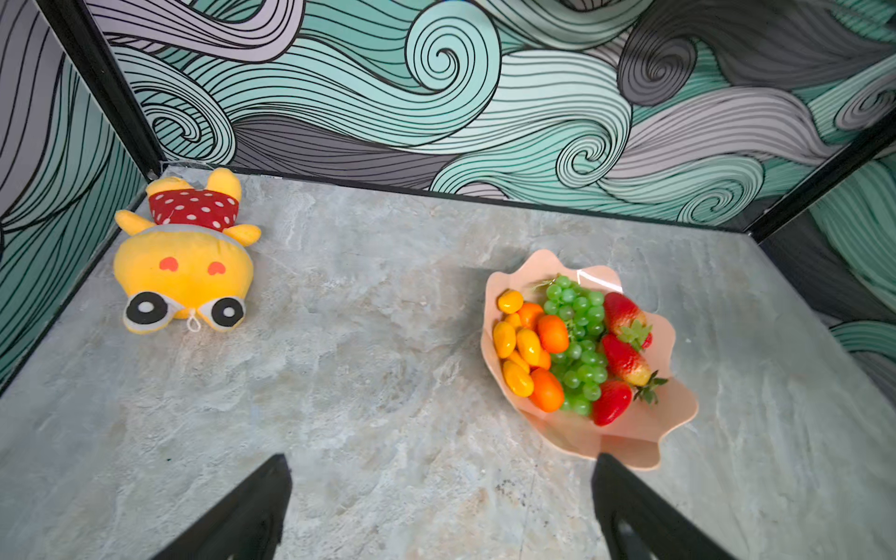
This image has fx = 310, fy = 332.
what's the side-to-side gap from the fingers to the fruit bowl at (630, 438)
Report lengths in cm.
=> 19.9cm to the right
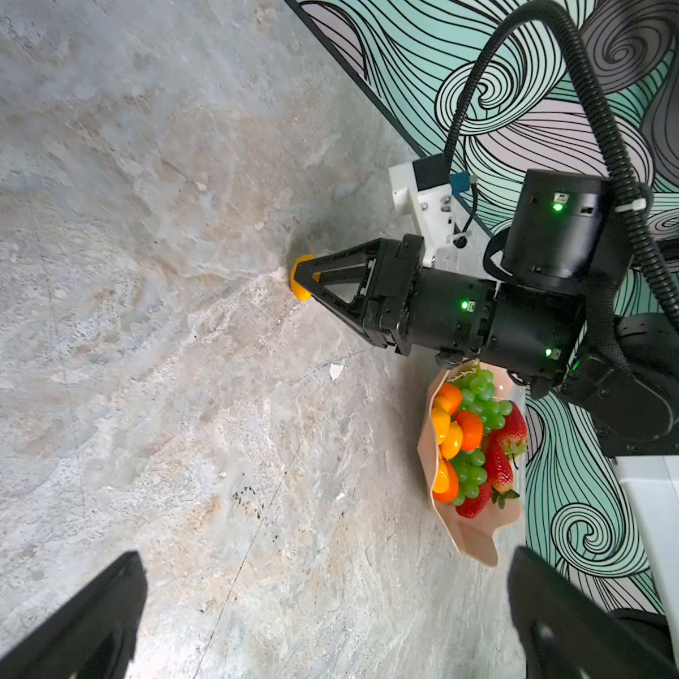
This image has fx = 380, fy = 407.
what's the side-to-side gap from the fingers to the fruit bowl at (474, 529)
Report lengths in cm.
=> 17.5cm to the right
